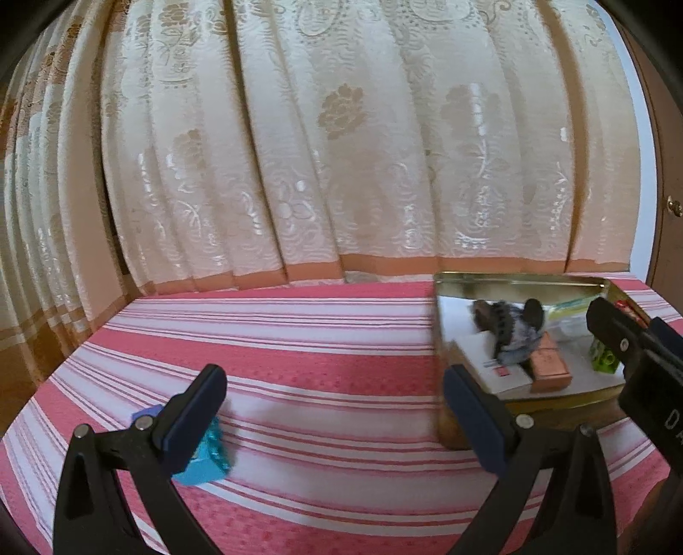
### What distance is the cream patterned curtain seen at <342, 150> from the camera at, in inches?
13.3 in

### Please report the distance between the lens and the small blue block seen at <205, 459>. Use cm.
12.8 cm

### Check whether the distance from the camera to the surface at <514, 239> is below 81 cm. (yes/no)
yes

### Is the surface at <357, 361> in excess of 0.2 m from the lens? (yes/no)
yes

